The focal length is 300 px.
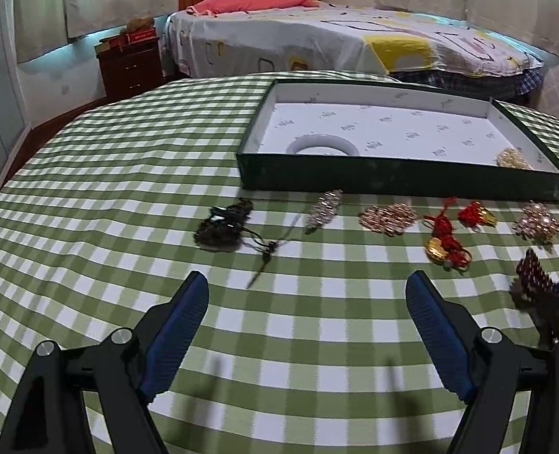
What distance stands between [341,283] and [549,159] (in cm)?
27.6

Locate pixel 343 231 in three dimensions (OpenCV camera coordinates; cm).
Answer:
(4.4, 0.3, 20.3)

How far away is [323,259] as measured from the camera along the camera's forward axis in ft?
0.61

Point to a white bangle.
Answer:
[323,143]

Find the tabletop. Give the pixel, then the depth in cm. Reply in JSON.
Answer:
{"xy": [66, 224], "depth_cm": 22.3}

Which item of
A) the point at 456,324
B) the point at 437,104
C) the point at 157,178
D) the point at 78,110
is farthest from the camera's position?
the point at 78,110

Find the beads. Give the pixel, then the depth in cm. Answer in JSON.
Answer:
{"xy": [531, 273], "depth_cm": 13.5}

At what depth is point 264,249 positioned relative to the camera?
195 millimetres

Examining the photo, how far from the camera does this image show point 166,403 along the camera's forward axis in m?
0.12

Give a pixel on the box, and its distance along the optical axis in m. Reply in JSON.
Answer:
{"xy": [405, 177], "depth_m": 0.212}

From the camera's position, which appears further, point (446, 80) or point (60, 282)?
point (446, 80)

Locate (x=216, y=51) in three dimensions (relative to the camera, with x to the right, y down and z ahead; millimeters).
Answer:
(-292, -749, 1109)

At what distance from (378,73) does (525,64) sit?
1.13 m

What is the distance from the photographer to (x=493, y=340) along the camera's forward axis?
6.3 cm

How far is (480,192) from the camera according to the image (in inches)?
8.32

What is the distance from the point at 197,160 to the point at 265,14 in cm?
136.6

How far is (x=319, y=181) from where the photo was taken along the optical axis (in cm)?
22.7

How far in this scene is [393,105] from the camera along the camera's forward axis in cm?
36.0

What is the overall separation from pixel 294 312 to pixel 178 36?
2.00 m

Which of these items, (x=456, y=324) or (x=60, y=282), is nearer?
(x=456, y=324)

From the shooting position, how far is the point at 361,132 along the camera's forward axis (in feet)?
1.01
